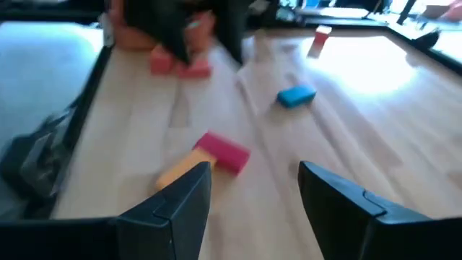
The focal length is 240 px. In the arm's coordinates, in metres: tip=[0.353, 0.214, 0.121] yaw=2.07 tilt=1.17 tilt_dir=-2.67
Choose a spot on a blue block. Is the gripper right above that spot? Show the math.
Blue block: at (299, 94)
Going straight down, the gripper lands: below the picture
Error right in the picture: about 0.096 m
Error up in the picture: about 0.240 m
Picture right, in the arm's axes = (cos(yaw), sin(yaw)) = (cos(2.07), sin(2.07)) = (-0.479, 0.878)
Picture up, in the arm's axes = (-sin(yaw), cos(yaw)) = (-0.878, -0.479)
Move = error right * picture right + error up * picture up = 0.096 * (-0.479, 0.878) + 0.240 * (-0.878, -0.479) = (-0.257, -0.031) m
Goal = tip + move = (0.353, 0.214) + (-0.257, -0.031) = (0.096, 0.183) m
Length of the move = sqrt((-0.257)^2 + (-0.031)^2) = 0.259 m
Lined up (within 0.02 m)? 0.259 >= 0.02, so no
